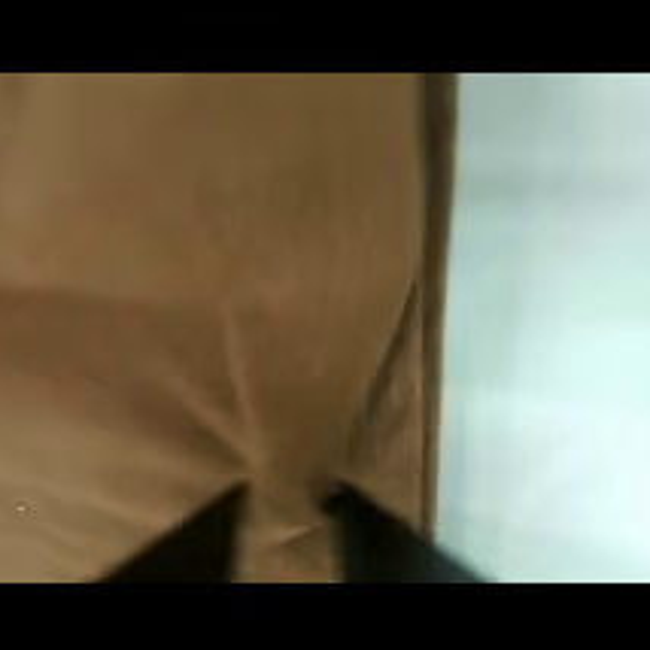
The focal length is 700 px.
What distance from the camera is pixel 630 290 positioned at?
6.73 inches

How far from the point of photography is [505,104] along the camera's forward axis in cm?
16.5

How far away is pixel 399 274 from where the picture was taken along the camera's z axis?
185mm

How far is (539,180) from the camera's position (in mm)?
169

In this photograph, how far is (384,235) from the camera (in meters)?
0.183

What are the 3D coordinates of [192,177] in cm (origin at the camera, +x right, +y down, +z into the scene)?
(-3.7, -4.1, 19.6)

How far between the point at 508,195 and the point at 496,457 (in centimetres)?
7.6

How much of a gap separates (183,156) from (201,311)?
1.78 inches

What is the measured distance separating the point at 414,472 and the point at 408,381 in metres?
0.030

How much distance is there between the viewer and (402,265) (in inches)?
7.26

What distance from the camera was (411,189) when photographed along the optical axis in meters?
0.177

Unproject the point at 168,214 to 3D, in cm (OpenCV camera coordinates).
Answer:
(-4.6, -3.2, 20.3)

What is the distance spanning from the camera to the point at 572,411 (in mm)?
189

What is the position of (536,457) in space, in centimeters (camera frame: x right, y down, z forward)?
(5.9, 3.7, 19.8)

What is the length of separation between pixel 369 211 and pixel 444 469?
8.0 cm

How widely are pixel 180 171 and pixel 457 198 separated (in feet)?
0.252

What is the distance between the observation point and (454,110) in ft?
0.548

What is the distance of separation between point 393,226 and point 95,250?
95 millimetres
